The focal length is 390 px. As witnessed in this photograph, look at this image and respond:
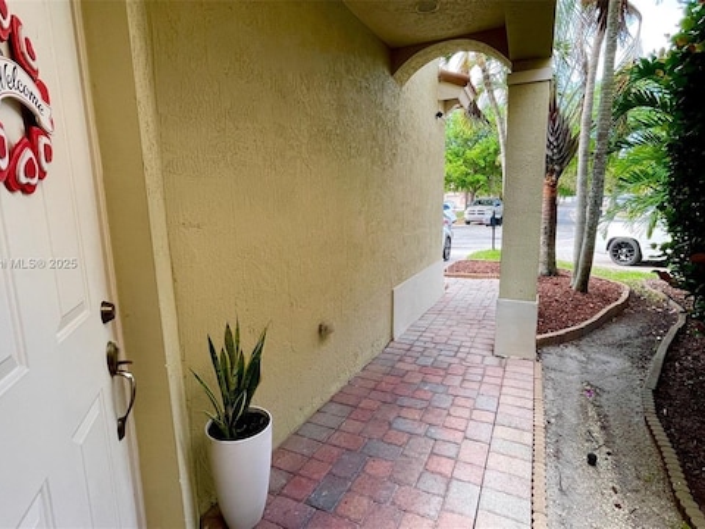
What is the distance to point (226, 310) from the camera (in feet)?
6.61

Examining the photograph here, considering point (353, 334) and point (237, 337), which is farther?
point (353, 334)

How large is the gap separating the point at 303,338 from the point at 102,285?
152cm

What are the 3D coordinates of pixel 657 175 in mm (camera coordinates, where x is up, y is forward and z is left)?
(955, 4170, -3282)

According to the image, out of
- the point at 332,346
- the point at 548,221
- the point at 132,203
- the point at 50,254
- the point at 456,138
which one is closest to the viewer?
the point at 50,254

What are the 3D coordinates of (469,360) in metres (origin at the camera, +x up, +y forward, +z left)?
(-0.94, 3.80, -1.14)

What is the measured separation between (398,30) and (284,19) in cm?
157

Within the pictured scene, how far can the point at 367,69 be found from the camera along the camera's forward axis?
3.47 m

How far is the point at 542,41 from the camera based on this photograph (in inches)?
125

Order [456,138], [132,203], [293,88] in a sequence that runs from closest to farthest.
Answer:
[132,203] < [293,88] < [456,138]

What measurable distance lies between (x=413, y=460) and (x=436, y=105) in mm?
4708

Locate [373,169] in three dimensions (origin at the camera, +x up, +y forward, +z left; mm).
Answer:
(887, 3672, -200)

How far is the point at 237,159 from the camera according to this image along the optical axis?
2045 millimetres

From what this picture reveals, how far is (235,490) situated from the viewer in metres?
1.76

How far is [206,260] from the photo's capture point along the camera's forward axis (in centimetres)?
188

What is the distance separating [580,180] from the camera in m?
5.80

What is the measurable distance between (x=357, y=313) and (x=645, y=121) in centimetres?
404

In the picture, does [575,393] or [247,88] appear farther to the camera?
[575,393]

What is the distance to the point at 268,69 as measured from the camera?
2.22 m

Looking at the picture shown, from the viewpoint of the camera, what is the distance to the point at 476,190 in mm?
18695

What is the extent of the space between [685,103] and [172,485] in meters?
3.35

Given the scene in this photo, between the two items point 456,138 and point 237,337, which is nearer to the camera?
point 237,337

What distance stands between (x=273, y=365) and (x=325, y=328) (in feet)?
1.93
